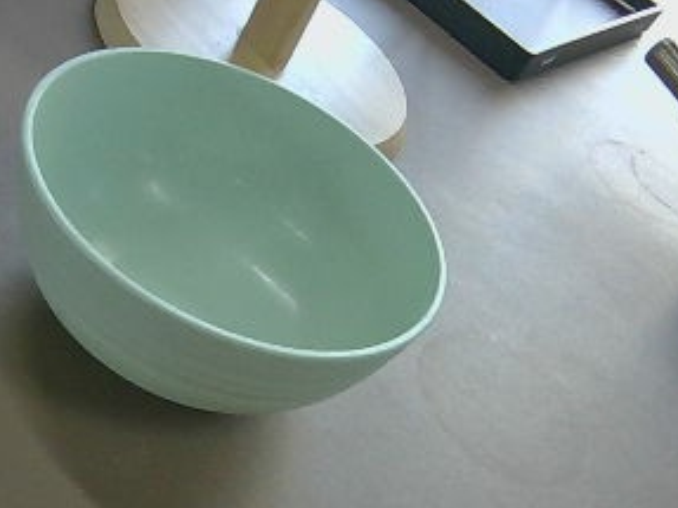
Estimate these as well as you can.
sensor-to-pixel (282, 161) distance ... 0.373 meters
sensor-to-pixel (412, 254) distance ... 0.349 meters
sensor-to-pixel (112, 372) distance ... 0.321 meters
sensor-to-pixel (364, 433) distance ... 0.354 meters
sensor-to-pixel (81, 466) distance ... 0.290 meters
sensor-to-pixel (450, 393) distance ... 0.389 meters
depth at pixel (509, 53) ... 0.608 meters
